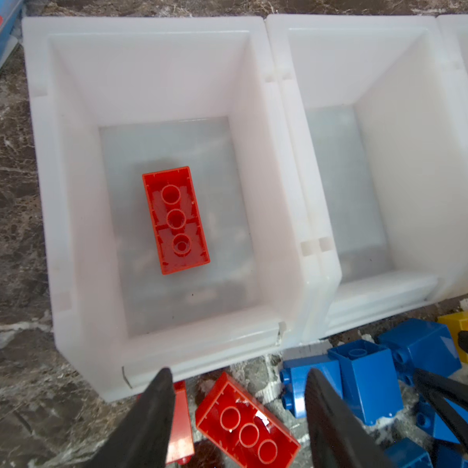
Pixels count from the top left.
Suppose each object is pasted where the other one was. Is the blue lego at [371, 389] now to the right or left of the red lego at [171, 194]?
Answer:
Left
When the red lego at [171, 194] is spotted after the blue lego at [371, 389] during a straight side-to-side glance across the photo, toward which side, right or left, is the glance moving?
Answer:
Left
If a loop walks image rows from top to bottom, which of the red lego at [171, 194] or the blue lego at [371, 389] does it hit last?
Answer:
The blue lego
